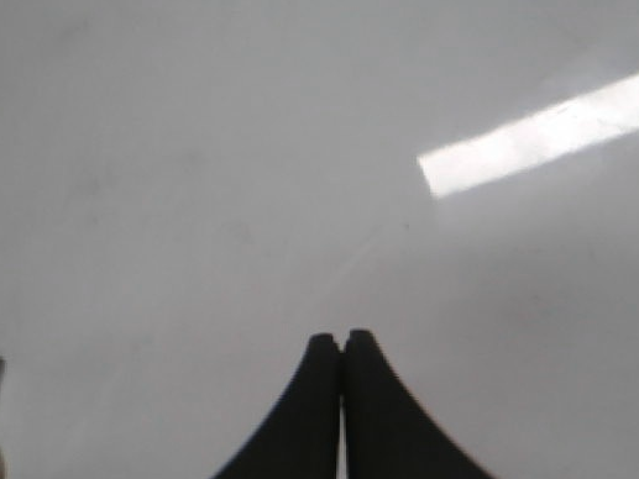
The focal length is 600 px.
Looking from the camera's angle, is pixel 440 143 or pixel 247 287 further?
pixel 247 287

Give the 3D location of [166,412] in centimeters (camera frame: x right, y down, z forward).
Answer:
(-7.3, 8.2, 29.7)

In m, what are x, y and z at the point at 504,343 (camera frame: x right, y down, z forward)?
(0.073, 0.041, 0.238)

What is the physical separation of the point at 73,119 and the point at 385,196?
213 mm

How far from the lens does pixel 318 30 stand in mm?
311

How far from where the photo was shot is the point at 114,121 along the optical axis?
0.359m

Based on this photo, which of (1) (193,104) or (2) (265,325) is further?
(1) (193,104)

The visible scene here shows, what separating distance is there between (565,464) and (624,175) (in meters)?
0.112

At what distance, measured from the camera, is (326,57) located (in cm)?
30.5

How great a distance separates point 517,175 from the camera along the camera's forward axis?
0.823 ft

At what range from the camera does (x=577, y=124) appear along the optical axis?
0.803ft

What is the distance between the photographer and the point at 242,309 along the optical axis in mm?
292

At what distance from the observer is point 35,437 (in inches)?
12.93

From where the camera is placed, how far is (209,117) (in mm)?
329

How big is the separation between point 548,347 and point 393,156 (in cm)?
10.6

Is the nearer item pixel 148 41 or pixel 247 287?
pixel 247 287

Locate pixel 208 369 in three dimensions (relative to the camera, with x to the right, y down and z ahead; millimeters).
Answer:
(-52, 61, 293)

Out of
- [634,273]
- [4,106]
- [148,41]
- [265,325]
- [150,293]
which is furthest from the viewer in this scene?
[4,106]

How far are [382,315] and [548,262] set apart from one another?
72 millimetres

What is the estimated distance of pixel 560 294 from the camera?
234 mm

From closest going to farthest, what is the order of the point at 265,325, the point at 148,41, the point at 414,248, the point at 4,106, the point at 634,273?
the point at 634,273
the point at 414,248
the point at 265,325
the point at 148,41
the point at 4,106

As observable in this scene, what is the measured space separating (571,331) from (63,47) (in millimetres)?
346

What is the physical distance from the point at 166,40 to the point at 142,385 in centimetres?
19.6
